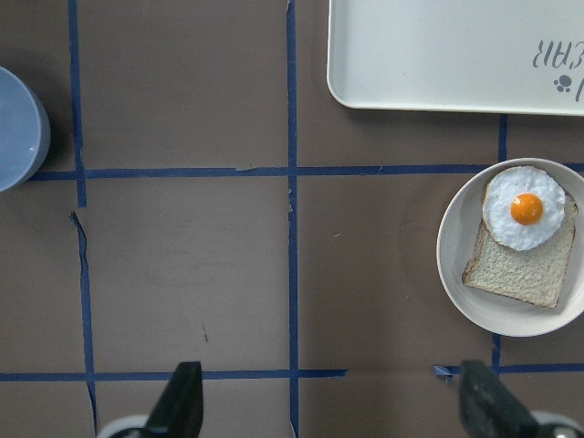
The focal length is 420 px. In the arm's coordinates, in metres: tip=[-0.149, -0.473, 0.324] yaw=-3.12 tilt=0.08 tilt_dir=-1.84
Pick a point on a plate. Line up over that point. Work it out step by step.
Plate: pixel (504, 315)
Spot straight below the gripper: (301, 260)
Gap right in the image ≈ 0.230 m
Gap up in the image ≈ -0.067 m
Image right, in the arm's axes = (cos(yaw), sin(yaw)) = (cos(-3.12), sin(-3.12)) = (-1.000, -0.022)
Image up, in the arm's axes = (-sin(yaw), cos(yaw)) = (0.022, -1.000)
Move = gap right × image right + gap up × image up = 0.230 × (-1.000, -0.022) + (-0.067) × (0.022, -1.000) = (-0.231, 0.062) m
Goal = tip + move = (-0.149, -0.473) + (-0.231, 0.062) = (-0.380, -0.411) m
Length of the move = √((-0.231)² + 0.062²) = 0.239 m
Lined up already (within 0.02 m)? 0.239 ≥ 0.02, so no
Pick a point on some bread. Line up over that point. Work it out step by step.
Bread: pixel (527, 276)
Spot straight below the gripper: (301, 260)
Gap right in the image ≈ 0.253 m
Gap up in the image ≈ -0.021 m
Image right, in the arm's axes = (cos(yaw), sin(yaw)) = (cos(-3.12), sin(-3.12)) = (-1.000, -0.022)
Image up, in the arm's axes = (-sin(yaw), cos(yaw)) = (0.022, -1.000)
Move = gap right × image right + gap up × image up = 0.253 × (-1.000, -0.022) + (-0.021) × (0.022, -1.000) = (-0.253, 0.015) m
Goal = tip + move = (-0.149, -0.473) + (-0.253, 0.015) = (-0.402, -0.458) m
Length of the move = √((-0.253)² + 0.015²) = 0.253 m
Lined up already (within 0.02 m)? 0.253 ≥ 0.02, so no
